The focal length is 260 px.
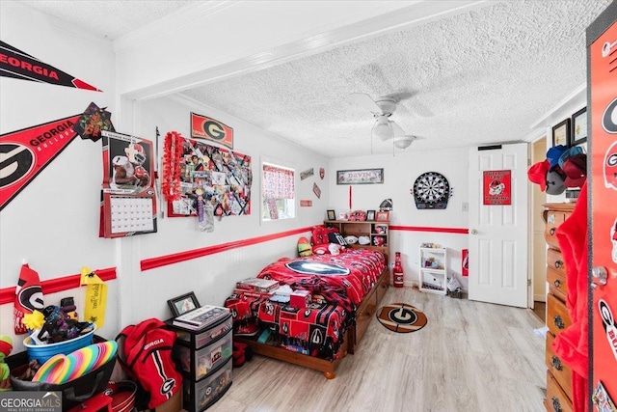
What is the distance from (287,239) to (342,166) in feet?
6.88

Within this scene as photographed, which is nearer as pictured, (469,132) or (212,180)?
(212,180)

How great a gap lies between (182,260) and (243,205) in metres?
0.89

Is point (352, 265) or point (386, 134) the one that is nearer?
point (386, 134)

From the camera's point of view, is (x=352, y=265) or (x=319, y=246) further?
(x=319, y=246)

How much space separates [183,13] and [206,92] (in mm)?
822

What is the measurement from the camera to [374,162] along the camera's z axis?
15.9 feet

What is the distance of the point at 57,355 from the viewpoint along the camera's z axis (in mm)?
1201

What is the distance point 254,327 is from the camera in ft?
8.28

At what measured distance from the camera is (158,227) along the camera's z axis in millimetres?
2004

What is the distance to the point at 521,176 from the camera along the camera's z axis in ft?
11.9

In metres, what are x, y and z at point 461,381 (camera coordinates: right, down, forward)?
(1.25, 1.44, 2.12)

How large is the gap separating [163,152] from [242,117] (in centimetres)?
98

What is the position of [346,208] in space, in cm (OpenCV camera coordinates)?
(75, 6, 511)

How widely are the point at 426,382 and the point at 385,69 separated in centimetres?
243

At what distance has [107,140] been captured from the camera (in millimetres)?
1647

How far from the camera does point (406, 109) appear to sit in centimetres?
249

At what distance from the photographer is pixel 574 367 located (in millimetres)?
1024

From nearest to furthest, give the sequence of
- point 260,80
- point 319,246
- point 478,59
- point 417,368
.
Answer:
point 478,59
point 260,80
point 417,368
point 319,246

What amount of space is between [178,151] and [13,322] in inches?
54.9

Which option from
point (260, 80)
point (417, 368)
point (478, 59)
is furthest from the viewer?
point (417, 368)

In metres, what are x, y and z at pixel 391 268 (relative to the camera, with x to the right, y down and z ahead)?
(1.50, 1.13, 4.66)

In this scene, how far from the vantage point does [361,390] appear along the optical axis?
6.67 feet
